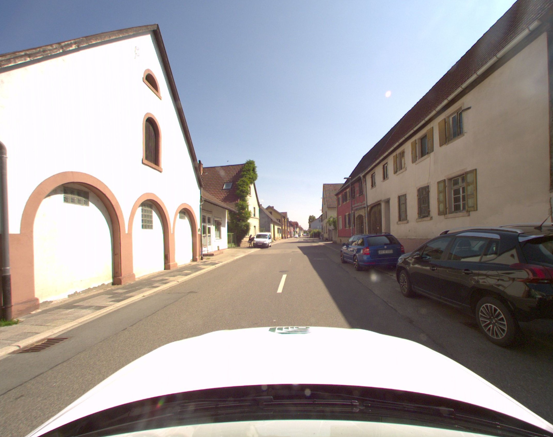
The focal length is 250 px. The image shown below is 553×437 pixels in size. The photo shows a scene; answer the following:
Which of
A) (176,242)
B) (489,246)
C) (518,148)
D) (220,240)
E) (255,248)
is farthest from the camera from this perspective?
(255,248)

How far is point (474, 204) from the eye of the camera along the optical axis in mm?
8186

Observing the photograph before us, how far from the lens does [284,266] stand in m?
11.4

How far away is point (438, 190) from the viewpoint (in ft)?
33.7

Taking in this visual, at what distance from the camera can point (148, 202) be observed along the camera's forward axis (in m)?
10.5

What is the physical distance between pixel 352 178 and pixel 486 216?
18.3 metres

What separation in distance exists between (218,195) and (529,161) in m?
28.8

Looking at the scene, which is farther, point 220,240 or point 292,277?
point 220,240

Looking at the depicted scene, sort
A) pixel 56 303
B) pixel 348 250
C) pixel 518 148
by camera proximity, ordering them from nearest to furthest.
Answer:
pixel 56 303 → pixel 518 148 → pixel 348 250

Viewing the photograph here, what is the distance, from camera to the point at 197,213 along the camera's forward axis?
50.1ft

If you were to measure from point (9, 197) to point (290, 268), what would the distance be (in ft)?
27.2

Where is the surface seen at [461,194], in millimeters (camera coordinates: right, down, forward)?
(6842, -863, 9090)

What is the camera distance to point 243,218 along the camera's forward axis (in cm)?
3011

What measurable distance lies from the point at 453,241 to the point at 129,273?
926 centimetres

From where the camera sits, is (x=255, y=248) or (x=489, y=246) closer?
(x=489, y=246)

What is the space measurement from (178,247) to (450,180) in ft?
41.6

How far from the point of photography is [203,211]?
1921 centimetres

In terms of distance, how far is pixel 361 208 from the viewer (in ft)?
68.3

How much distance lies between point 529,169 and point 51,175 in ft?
38.6

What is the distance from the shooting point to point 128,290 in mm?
7323

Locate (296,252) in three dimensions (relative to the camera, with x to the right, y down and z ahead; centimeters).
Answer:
(152, 263, 1937)

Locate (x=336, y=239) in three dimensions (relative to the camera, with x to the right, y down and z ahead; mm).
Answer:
(8140, 2856, 33742)

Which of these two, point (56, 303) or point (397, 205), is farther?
point (397, 205)
